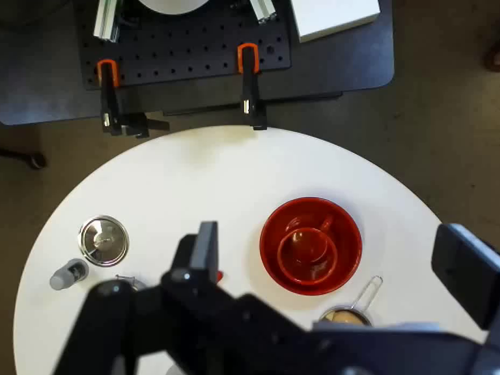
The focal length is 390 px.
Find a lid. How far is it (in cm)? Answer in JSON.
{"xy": [104, 241], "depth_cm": 74.8}
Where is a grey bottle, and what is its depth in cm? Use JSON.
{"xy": [69, 274], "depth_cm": 71.7}
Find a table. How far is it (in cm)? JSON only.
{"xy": [163, 177], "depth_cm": 71.4}
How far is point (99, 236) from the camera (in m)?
0.748
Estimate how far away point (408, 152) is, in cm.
136.7
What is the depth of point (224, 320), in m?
0.090
